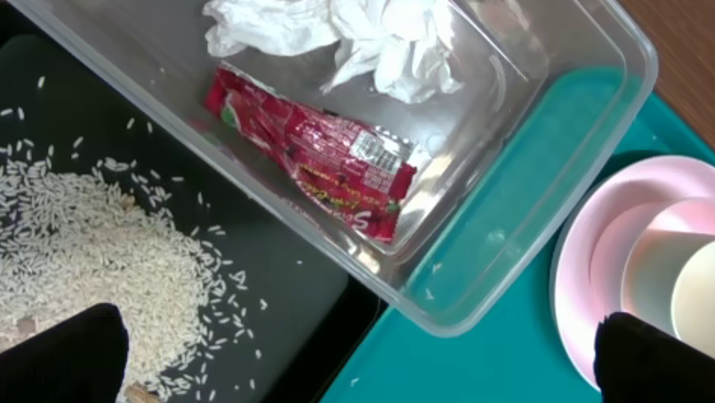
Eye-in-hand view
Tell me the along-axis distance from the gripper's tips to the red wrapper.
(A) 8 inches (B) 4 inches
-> (A)
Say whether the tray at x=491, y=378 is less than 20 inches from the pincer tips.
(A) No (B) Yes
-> (B)
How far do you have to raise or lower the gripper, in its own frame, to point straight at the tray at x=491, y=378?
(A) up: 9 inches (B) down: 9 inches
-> (B)
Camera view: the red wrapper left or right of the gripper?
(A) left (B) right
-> (A)
